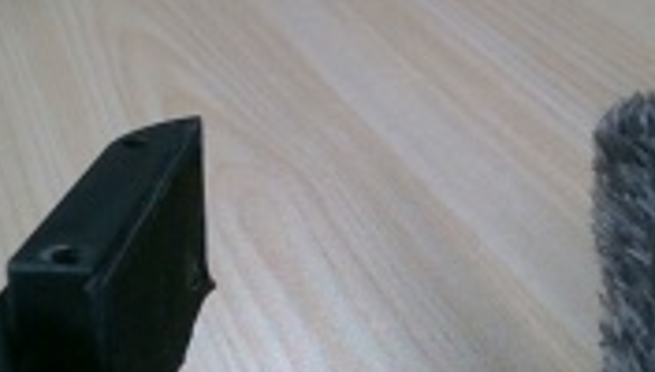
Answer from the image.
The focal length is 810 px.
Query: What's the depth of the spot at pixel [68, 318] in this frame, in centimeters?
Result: 6.8 cm.
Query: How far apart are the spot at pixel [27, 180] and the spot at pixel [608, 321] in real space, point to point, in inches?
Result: Best guess: 7.0 in.
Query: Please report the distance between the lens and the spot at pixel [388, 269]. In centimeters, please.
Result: Maybe 17.5 cm.
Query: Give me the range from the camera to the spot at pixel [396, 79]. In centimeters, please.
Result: It's 20.3 cm away.
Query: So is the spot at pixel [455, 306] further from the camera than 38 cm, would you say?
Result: No
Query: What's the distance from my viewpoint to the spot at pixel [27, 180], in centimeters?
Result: The camera is 24.5 cm from the spot at pixel [27, 180].
